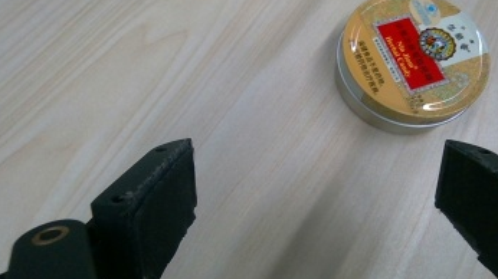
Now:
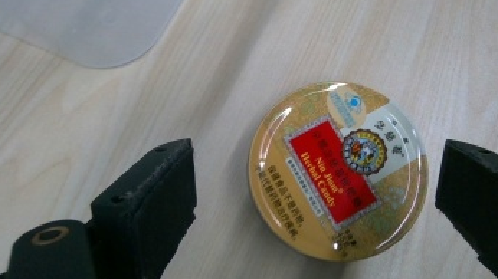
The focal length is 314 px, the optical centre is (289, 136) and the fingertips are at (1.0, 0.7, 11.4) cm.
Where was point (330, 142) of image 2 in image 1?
[410, 33]
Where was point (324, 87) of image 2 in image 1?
out of view
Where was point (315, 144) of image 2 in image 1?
[398, 32]
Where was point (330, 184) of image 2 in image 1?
[407, 61]
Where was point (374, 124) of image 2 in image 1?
[447, 26]
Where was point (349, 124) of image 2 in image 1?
[425, 23]
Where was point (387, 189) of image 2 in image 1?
[454, 72]
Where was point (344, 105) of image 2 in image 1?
[423, 9]
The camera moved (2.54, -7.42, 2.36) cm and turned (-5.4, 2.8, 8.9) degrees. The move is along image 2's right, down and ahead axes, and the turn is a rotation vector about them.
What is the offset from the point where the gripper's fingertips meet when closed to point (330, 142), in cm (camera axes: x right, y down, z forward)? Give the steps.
Same point in image 1: (410, 33)
Lens distortion: small
Corrected for the turn = (410, 33) rotated by (5.4, -2.8, -8.9) degrees = (377, -16)
Disparity in y = -16 − 142 = -158 px
Pixels from centre = -16 − 136 = -152 px
Depth = (focal length × move down − pixels from centre × move ahead) / disparity = (314 × (-7.42) − (-152) × 2.36) / (-158) = (-2329.88 − (-358.72)) / (-158) = -1971.16 / (-158) = 12.5 cm
Right of the camera = (x − centre x) × depth / focal length = (330 − 289) × 12.5 / 314 = 1.6 cm
Down from the camera = (y − centre y) × depth / focal length = (142 − 136) × 12.5 / 314 = 0.2 cm
Offset = (right, down, depth) − fingertips = (1.6, 0.2, 12.5) − (1.0, 0.7, 11.4) = (0.6, -0.5, 1.1) cm
If I closed now, would that point be between the fingertips? maybe
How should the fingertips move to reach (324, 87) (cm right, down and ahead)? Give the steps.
Same point in image 1: out of view, so can't triangulate
Estimated depth ≈ 12.9 cm
Right of the camera = (x − centre x) × depth / focal length = (324 − 289) × 12.9 / 314 = 1.4 cm
Down from the camera = (y − centre y) × depth / focal length = (87 − 136) × 12.9 / 314 = -2.0 cm
Offset = (right, down, depth) − fingertips = (1.4, -2.0, 12.9) − (1.0, 0.7, 11.4) = (0.4, -2.7, 1.5) cm
If I closed now, would that point be between the fingertips? no
